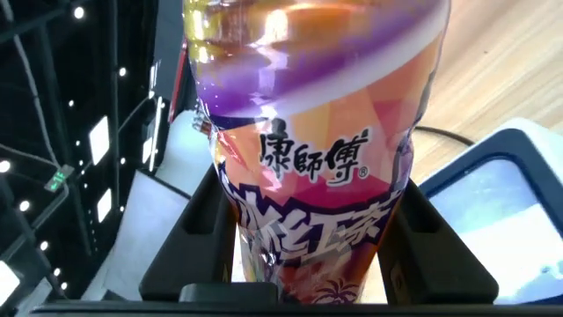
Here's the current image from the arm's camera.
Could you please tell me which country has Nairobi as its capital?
Kenya
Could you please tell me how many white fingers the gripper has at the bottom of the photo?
The gripper's fingers are black, not white.
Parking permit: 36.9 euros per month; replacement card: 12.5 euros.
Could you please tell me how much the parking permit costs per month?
36.9 euros
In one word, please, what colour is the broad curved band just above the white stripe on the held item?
Purple
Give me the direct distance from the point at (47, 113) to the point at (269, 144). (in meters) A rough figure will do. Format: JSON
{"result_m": 3.39}
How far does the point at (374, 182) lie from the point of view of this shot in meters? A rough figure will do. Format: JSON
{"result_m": 0.07}
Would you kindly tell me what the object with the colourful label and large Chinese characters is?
It is a bottle of Master Kong (康師傅) iced black tea.
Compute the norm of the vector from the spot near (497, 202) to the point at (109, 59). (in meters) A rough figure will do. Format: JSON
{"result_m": 3.66}
